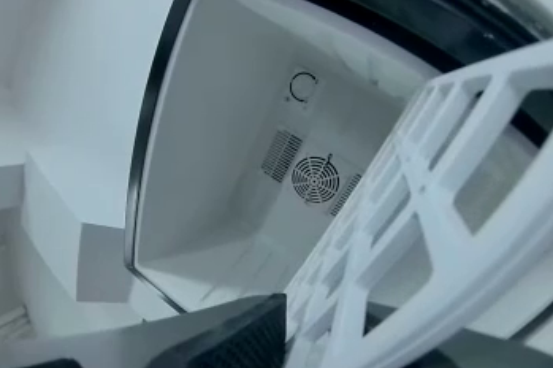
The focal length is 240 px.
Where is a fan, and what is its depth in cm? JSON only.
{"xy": [314, 176], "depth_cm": 39.2}
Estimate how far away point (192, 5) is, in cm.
15.8
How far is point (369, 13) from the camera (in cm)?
12.7
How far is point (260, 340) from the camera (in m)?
0.086
